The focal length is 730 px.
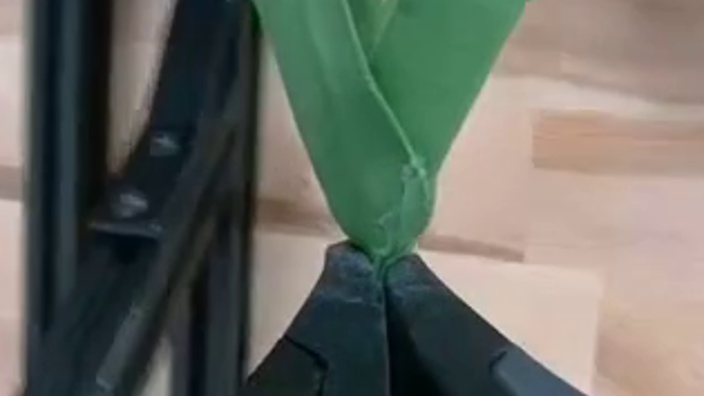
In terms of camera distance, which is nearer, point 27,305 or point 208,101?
point 208,101

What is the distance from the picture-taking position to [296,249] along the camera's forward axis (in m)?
0.230

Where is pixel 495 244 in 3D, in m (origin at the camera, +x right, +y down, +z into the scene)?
(0.041, 0.013, 0.215)

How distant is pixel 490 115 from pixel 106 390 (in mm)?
126

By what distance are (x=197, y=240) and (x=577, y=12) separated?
121 millimetres

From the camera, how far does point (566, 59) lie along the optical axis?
203mm

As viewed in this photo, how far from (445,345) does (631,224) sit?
14.6 cm

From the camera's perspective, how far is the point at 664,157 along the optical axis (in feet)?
0.658

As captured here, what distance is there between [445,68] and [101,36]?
0.535 ft

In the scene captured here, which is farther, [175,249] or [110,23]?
[110,23]

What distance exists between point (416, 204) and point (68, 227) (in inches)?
6.32

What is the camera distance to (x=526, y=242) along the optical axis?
0.213m

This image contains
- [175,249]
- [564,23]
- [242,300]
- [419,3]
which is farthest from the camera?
[242,300]

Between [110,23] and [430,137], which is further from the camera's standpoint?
[110,23]

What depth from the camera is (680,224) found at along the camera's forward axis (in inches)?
7.96

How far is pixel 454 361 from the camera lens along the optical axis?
0.236ft

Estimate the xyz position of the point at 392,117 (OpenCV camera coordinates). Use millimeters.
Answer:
(5, -11, 101)

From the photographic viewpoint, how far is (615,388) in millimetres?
212

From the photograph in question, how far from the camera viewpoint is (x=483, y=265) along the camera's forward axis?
217mm

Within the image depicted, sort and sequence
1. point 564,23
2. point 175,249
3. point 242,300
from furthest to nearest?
point 242,300 > point 564,23 > point 175,249

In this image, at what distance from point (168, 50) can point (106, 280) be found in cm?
6.6

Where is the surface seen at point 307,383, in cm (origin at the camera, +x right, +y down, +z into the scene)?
(-0.4, 1.7, 6.6)

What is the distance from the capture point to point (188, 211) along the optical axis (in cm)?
18.1
